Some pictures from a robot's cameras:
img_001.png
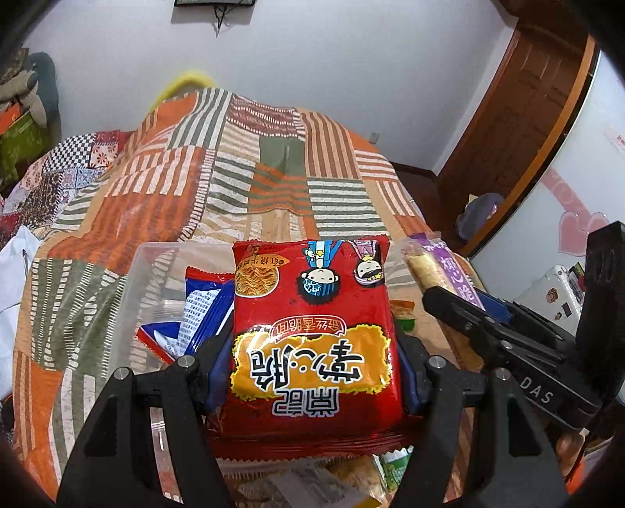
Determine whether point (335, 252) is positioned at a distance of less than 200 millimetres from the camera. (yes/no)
Yes
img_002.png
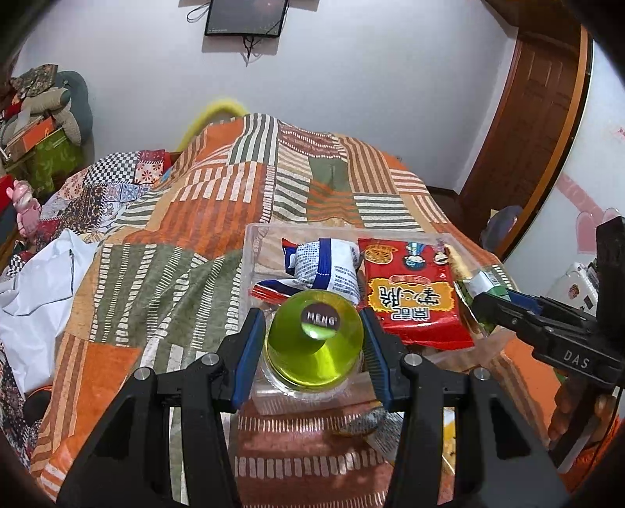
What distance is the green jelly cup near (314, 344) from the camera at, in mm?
90 millimetres
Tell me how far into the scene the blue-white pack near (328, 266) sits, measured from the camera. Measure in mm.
178 millimetres
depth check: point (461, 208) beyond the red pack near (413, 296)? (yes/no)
Yes
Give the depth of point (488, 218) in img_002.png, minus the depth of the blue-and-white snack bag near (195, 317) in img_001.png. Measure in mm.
1548 millimetres
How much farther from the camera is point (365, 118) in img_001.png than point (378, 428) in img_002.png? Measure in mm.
1319 millimetres
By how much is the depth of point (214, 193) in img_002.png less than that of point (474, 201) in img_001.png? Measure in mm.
1039 millimetres
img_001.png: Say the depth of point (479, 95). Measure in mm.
1321 millimetres
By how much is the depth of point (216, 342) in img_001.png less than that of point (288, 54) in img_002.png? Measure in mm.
885 millimetres
